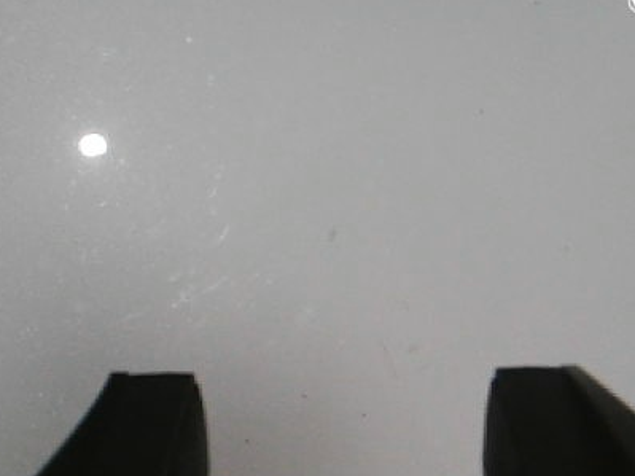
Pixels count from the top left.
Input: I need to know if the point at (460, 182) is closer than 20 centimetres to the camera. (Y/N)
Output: N
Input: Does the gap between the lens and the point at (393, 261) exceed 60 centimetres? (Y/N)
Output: N
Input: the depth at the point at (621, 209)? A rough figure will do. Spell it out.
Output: thirty-seven centimetres
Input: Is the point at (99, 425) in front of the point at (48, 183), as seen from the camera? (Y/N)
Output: Y
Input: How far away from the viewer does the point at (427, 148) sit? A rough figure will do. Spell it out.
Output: thirty-seven centimetres
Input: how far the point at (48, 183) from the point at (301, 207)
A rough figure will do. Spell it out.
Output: eleven centimetres
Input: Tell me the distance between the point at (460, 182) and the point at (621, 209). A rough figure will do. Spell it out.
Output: eight centimetres
